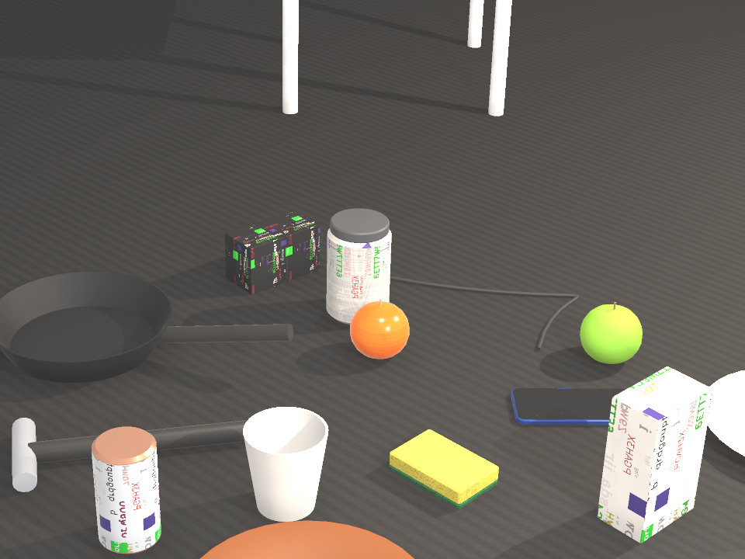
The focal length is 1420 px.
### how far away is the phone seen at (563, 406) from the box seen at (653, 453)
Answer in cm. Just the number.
28

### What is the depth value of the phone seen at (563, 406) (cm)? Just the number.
175

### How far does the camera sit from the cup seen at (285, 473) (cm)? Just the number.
150

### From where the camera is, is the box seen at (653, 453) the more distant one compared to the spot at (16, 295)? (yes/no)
No

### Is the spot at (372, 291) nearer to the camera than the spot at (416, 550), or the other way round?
spot at (416, 550)

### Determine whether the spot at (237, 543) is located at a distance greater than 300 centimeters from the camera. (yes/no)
No

